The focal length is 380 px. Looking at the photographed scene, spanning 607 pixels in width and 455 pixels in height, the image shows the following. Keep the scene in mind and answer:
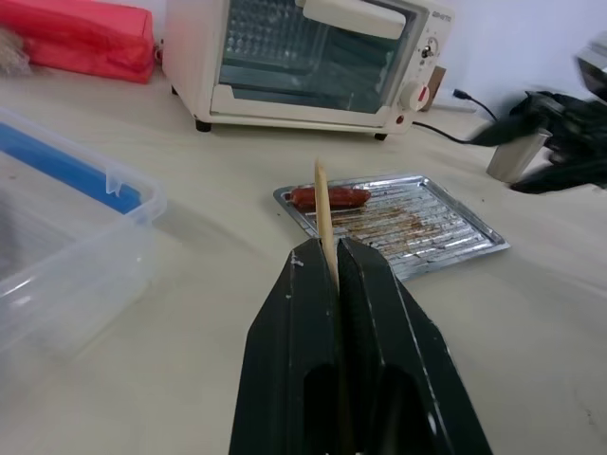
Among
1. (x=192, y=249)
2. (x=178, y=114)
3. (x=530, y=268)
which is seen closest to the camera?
(x=192, y=249)

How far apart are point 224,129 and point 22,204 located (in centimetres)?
26.0

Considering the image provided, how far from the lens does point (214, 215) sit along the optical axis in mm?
322

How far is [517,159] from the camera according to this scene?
56.5 centimetres

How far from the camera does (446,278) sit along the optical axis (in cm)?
32.7

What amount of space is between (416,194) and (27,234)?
0.381 metres

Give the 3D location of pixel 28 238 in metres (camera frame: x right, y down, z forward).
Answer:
(-0.182, 0.007, 0.251)

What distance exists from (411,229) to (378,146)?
24.0 cm

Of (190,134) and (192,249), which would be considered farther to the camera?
(190,134)

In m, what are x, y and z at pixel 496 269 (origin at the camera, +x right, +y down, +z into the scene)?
(0.193, 0.040, 0.358)

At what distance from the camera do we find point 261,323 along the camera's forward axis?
6.8 centimetres

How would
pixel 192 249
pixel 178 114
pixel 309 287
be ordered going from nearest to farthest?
pixel 309 287
pixel 192 249
pixel 178 114

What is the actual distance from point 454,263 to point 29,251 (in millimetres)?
335

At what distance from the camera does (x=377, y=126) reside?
0.541 m

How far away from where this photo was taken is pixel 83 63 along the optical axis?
48.9 cm

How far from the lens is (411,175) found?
478 millimetres

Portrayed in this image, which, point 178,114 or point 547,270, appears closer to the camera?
point 547,270

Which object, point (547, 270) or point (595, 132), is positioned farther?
point (547, 270)

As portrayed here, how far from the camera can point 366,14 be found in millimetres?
396

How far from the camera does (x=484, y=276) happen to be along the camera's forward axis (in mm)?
344

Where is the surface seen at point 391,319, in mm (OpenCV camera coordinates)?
(16, 16, 64)

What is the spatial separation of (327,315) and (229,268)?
0.713ft

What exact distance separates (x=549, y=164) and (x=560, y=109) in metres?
0.048
